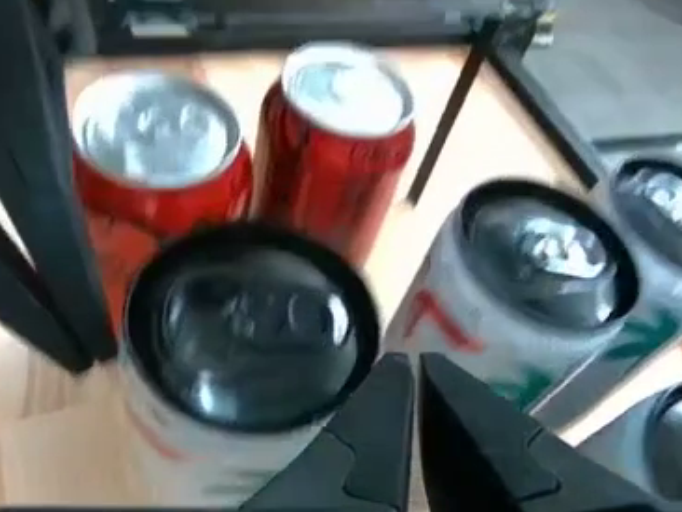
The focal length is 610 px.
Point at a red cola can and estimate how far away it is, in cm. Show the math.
Position in the image: (336, 118)
Opposite edges: (261, 111), (400, 174)
Apparent size = sqrt((400 - 261)**2 + (174 - 111)**2) = 153 px
Physical size ~ 6.0 cm
Distance = focal length * physical size / apparent size = 610 * 6.0 / 153 = 23.9 cm
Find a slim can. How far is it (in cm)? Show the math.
Position in the image: (517, 304)
Opposite edges: (431, 246), (611, 340)
Apparent size = sqrt((611 - 431)**2 + (340 - 246)**2) = 203 px
Physical size ~ 5.2 cm
Distance = focal length * physical size / apparent size = 610 * 5.2 / 203 = 15.6 cm
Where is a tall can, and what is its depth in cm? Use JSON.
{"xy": [252, 323], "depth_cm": 13.1}
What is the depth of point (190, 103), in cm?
20.9
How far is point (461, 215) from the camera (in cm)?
16.4
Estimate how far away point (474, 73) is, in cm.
31.4
